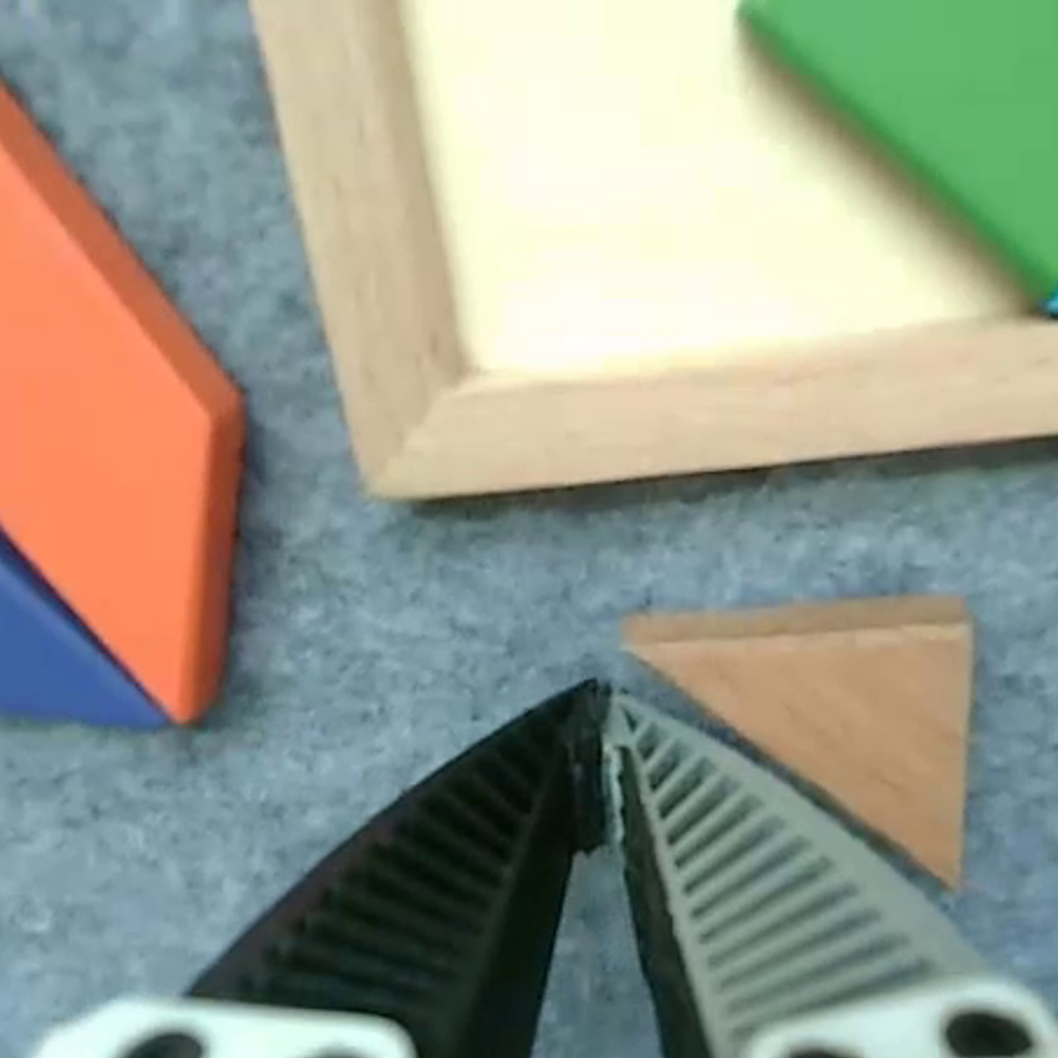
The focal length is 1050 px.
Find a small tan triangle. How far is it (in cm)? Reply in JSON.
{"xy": [839, 701], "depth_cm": 10.8}
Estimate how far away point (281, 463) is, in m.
0.11
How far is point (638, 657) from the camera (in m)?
0.11
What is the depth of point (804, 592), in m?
0.11
